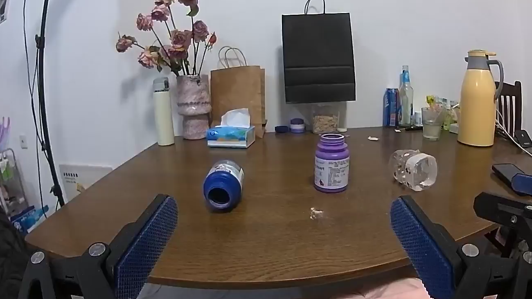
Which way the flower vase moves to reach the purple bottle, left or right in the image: right.
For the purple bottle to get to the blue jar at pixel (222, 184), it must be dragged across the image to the left.
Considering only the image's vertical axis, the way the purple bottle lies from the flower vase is down.
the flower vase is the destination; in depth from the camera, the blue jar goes farther
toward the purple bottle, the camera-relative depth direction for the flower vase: closer
